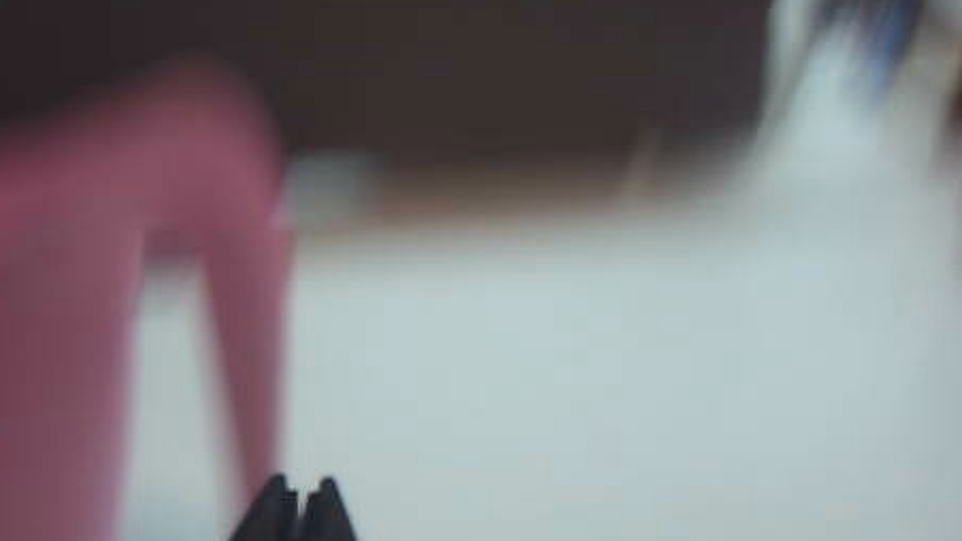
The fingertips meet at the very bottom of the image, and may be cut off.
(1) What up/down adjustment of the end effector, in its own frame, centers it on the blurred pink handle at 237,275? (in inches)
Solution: down: 5.2 inches
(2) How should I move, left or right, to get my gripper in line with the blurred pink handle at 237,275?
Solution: left
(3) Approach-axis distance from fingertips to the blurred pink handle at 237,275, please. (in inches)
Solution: about 7.7 inches
